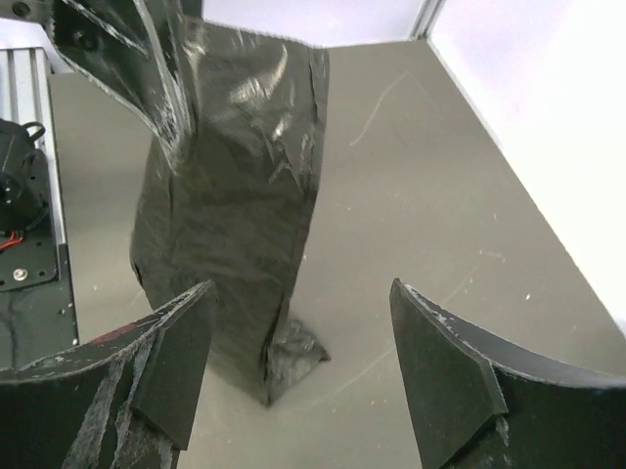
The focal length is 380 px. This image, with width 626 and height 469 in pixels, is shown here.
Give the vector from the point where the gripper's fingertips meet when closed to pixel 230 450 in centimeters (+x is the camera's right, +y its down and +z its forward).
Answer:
(-8.5, 20.8, 25.7)

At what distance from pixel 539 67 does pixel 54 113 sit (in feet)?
2.504

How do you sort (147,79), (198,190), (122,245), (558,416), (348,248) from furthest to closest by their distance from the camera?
(348,248)
(122,245)
(198,190)
(147,79)
(558,416)

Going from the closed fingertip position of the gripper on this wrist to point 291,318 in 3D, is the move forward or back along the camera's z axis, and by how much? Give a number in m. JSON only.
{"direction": "forward", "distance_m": 0.336}

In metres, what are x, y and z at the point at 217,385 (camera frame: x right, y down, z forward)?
(-0.108, 0.168, 0.433)

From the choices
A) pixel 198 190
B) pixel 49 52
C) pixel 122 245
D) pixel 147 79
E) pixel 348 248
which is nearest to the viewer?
pixel 147 79

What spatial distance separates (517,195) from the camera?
650 millimetres

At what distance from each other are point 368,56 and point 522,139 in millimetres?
328

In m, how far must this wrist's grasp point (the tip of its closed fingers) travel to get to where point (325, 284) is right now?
0.366

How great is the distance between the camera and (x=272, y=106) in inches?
5.48

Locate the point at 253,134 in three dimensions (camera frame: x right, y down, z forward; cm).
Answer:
(-2.1, -3.7, 13.8)

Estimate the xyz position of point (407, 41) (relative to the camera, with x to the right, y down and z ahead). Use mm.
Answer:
(197, -410, 794)

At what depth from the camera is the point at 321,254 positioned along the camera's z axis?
0.532m

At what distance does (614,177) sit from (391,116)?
35.1cm

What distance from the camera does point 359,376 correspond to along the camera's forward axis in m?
0.466

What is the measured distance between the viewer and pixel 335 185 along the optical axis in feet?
1.934

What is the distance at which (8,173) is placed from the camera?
37.3cm

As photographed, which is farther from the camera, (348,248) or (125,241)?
(348,248)

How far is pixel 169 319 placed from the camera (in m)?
0.101

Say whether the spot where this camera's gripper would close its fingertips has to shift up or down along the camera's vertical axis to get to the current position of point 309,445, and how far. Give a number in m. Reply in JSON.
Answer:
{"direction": "down", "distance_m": 0.210}

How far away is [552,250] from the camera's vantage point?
60.9 cm

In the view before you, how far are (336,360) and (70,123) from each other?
1.662ft

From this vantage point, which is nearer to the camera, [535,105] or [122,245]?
[122,245]

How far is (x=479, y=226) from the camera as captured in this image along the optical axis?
0.605 metres

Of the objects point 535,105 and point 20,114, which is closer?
point 20,114

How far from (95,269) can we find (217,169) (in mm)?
401
